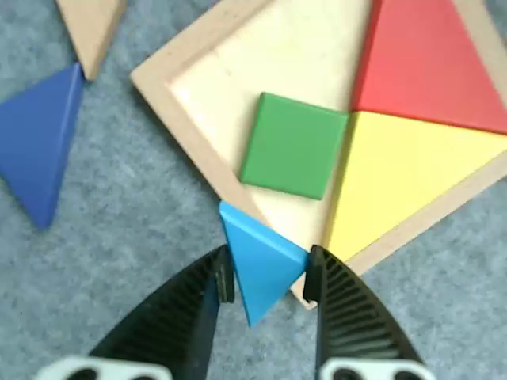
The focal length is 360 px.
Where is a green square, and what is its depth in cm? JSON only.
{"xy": [293, 146], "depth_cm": 13.8}
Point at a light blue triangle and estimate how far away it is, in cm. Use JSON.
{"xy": [265, 262], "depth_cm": 11.2}
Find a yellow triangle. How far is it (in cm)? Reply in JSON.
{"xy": [404, 175], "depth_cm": 14.5}
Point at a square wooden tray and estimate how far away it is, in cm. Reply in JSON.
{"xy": [183, 120], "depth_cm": 13.6}
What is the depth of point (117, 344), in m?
0.078
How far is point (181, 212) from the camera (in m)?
0.153
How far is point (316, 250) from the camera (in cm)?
11.7
